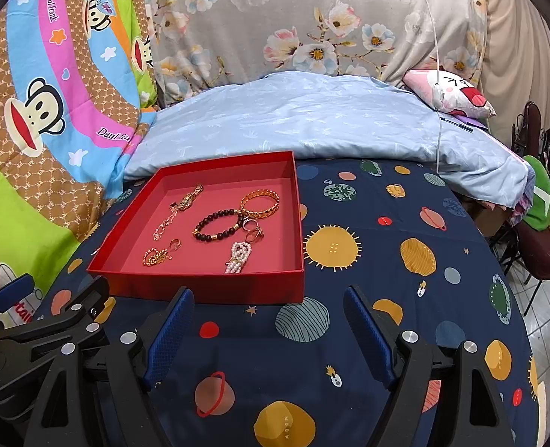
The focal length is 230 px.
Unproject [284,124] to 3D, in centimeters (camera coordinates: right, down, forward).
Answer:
(2.3, -23.5, 51.9)

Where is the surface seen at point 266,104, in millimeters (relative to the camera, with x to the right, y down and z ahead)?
(-27, -402, 714)

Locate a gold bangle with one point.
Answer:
(260, 204)

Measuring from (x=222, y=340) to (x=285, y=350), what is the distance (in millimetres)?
58

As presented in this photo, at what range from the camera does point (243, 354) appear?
0.18 m

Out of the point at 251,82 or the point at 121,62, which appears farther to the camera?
the point at 251,82

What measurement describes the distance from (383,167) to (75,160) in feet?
2.27

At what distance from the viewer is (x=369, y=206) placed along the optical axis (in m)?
0.32

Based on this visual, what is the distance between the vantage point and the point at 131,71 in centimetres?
60.6

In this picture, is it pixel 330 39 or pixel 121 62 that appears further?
pixel 330 39

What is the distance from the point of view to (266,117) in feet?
1.90

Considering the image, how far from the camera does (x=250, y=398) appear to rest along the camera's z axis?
14.7 cm

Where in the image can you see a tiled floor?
(545,338)

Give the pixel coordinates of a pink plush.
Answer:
(451, 90)

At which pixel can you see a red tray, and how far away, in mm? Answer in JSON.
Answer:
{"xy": [207, 289], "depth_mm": 200}

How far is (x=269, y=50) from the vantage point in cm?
89.8

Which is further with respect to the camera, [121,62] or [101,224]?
[121,62]

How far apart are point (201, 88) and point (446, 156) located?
115.3 centimetres

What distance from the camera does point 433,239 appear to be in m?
0.26

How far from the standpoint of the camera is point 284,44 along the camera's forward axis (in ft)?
2.86

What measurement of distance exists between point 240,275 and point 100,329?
0.392ft

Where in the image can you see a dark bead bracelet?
[217,225]
